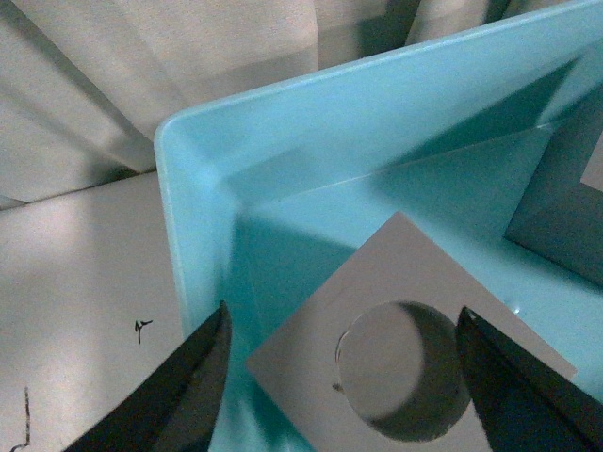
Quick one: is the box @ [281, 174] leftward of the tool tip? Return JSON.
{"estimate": true}
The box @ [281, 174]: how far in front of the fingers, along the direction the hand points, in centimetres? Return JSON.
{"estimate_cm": 14.1}
